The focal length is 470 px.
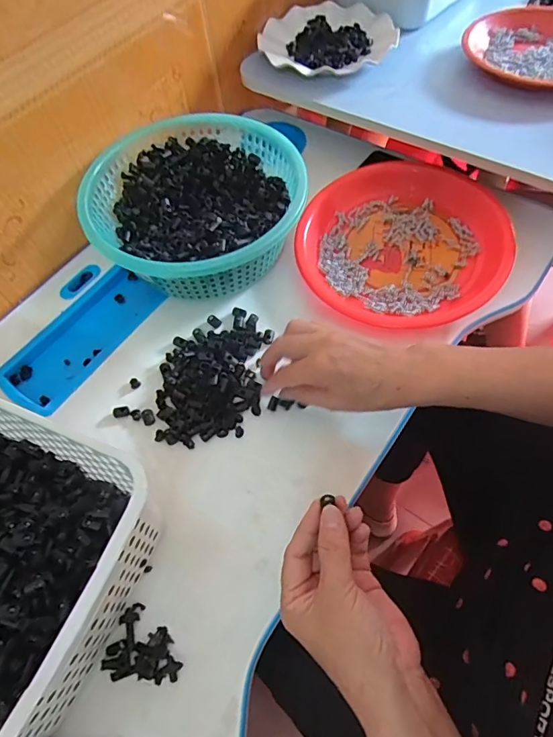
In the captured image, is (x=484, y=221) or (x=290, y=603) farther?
(x=484, y=221)

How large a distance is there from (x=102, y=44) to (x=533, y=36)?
568 millimetres

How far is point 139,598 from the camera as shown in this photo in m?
0.38

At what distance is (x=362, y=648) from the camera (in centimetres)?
28.5

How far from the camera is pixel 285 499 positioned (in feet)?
1.39

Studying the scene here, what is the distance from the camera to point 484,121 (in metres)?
0.56

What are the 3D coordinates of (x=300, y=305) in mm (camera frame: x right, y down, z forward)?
(26, -68, 506)

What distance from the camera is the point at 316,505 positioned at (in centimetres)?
33.6

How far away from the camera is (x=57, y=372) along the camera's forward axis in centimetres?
53.2

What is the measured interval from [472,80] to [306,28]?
0.27m

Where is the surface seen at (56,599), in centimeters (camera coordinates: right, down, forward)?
(-16.1, 16.9, 34.4)

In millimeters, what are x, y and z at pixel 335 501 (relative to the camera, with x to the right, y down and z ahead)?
(42, 94, 333)

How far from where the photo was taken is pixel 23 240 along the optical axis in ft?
1.78

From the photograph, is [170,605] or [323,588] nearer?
[323,588]

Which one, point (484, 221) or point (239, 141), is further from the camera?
point (239, 141)

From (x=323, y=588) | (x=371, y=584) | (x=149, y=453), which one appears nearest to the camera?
(x=323, y=588)

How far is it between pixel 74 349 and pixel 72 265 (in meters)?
0.12

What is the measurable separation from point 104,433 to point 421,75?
1.936 feet

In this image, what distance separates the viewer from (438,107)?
0.57 m

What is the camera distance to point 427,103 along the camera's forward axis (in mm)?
579

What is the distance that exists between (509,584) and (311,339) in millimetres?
249

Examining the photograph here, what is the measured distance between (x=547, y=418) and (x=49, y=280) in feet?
1.84

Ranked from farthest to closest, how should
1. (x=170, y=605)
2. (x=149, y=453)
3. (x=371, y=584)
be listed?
(x=149, y=453), (x=170, y=605), (x=371, y=584)
